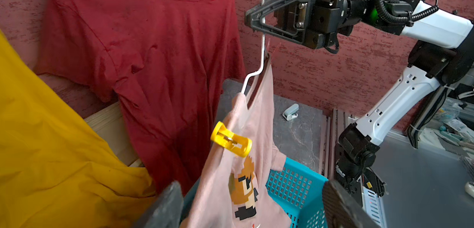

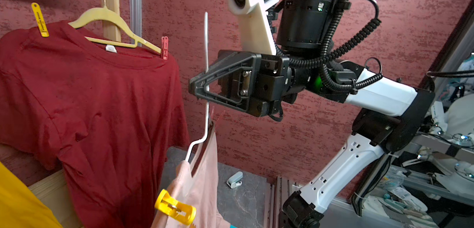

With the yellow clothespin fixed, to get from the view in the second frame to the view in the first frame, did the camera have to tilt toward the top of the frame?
no

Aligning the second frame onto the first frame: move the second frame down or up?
up

